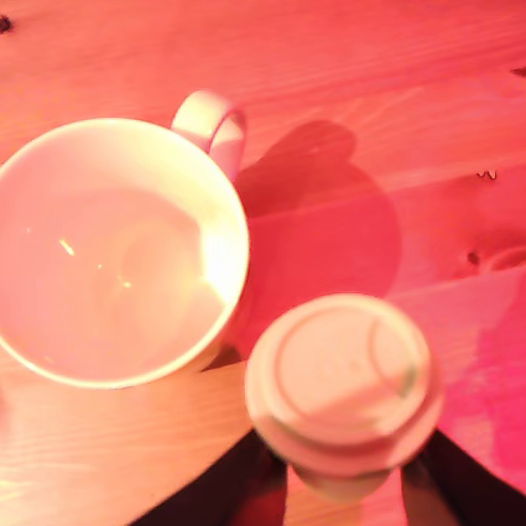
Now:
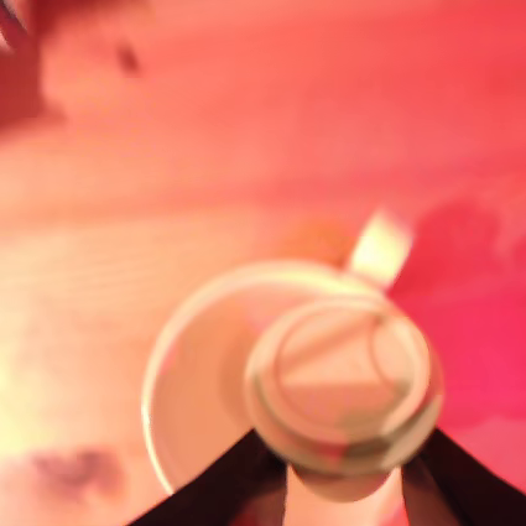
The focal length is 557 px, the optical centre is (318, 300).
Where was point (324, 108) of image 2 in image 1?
[183, 52]
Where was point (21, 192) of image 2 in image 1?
out of view
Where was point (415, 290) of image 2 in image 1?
[281, 207]
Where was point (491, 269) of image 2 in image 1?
[351, 181]
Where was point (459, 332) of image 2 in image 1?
[327, 242]
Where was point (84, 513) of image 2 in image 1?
out of view
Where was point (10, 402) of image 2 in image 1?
out of view
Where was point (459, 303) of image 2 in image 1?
[324, 215]
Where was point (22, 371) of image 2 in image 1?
out of view
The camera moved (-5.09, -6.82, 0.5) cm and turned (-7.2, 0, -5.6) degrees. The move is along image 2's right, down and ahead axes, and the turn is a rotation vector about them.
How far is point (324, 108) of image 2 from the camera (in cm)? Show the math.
Same point in image 1: (183, 52)
Lens distortion: small
With the camera's turn undone = (183, 52) rotated by (7.2, 0, 5.6) degrees = (204, -51)
Disparity in y = -51 − 108 = -159 px
Pixels from centre = -51 − 300 = -351 px
Depth = (focal length × move down − pixels from centre × move ahead) ÷ disparity = (557 × (-6.82) − (-351) × 0.5) ÷ (-159) = (-3798.74 − (-175.5)) ÷ (-159) = -3623.24 ÷ (-159) = 22.8 cm
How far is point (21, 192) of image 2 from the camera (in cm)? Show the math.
Same point in image 1: out of view, so can't triangulate
Depth by eye ≈ 22.7 cm
